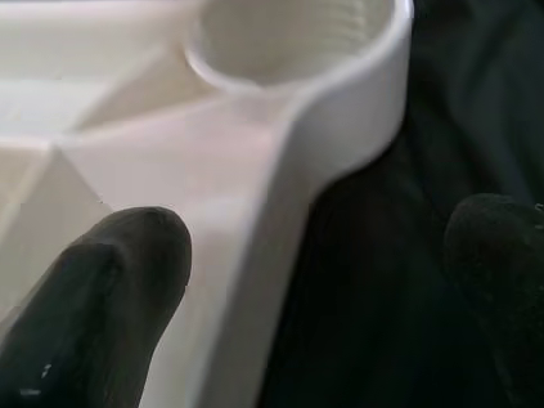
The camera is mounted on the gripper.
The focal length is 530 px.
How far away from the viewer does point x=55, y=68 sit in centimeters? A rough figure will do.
about 17 cm

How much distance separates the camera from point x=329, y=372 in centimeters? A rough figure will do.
about 11 cm

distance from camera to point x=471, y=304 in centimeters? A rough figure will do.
about 9 cm

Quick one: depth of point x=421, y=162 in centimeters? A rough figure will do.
about 13 cm

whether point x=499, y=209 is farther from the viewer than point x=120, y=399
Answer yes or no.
yes

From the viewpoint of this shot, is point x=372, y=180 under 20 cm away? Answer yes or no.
yes

